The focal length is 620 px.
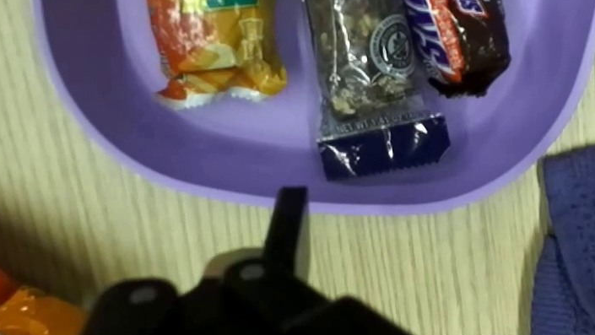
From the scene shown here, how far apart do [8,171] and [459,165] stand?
17.7 centimetres

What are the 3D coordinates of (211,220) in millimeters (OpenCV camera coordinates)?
(-34, 21, 253)

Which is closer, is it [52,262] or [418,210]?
[418,210]

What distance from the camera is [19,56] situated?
0.806 ft

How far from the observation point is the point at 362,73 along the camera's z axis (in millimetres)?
205

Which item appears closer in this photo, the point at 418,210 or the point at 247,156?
the point at 418,210

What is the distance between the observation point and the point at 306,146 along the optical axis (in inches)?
9.37

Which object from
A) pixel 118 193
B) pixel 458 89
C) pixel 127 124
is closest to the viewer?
pixel 458 89

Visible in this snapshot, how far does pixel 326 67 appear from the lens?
0.209 meters

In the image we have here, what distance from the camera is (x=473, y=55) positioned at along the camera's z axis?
192mm

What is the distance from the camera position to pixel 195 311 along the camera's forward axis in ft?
0.381

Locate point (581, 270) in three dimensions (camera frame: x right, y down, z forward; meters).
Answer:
(0.106, 0.039, 0.225)

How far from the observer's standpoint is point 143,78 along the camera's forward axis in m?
0.239

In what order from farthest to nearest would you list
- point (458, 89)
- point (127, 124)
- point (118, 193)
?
1. point (118, 193)
2. point (127, 124)
3. point (458, 89)

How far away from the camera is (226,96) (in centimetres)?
23.9

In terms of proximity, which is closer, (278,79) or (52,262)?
(278,79)

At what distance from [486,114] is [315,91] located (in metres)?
0.065

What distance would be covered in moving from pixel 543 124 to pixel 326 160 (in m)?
0.077

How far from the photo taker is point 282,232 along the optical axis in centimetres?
13.4

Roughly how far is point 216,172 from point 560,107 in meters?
0.122

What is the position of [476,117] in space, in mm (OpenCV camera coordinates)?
(68, -19, 228)

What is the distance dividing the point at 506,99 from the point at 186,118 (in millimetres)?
122

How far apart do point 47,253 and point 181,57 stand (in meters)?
0.110
